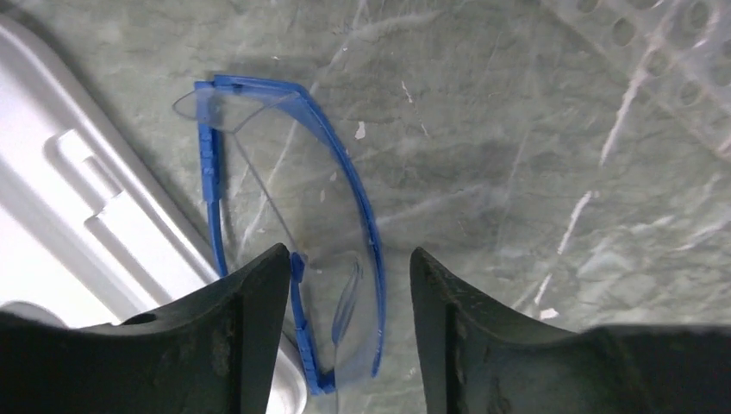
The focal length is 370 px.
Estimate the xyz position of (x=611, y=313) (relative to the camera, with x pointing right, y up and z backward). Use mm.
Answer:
(123, -52, -184)

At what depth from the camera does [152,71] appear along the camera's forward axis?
0.430 ft

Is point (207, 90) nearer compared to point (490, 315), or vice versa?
point (490, 315)

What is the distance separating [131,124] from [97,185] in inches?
0.99

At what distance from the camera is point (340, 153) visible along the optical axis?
14.6 cm

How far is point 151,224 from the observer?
139mm

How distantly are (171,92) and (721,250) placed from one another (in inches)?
9.81

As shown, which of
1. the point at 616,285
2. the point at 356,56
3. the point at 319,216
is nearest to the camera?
the point at 356,56

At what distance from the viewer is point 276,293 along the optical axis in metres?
0.127

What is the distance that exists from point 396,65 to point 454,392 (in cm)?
10.8

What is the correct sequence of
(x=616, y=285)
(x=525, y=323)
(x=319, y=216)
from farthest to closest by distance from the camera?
1. (x=616, y=285)
2. (x=319, y=216)
3. (x=525, y=323)

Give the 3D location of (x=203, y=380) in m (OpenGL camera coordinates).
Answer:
(-0.031, -0.032, -0.070)

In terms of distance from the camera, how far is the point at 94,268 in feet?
0.466

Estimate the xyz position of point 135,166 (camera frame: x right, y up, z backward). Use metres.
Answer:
(-0.086, 0.016, -0.138)

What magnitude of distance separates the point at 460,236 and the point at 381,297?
4.5 centimetres

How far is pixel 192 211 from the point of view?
15.1 centimetres

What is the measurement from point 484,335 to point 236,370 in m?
0.059

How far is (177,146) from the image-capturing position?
141mm

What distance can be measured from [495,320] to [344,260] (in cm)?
9.4

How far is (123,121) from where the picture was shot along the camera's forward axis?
0.137m

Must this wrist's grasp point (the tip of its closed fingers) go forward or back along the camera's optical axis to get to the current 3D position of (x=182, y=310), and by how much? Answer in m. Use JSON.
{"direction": "back", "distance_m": 0.067}

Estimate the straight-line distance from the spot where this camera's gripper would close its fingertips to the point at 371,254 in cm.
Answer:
1.7

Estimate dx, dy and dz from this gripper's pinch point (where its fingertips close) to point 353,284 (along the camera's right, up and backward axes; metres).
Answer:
(0.001, -0.016, -0.019)

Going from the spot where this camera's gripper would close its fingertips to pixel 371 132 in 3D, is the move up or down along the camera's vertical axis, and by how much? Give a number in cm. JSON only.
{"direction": "up", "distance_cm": 4.7}

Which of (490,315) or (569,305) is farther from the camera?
(569,305)

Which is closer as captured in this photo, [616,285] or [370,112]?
[370,112]

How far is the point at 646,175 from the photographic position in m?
0.157
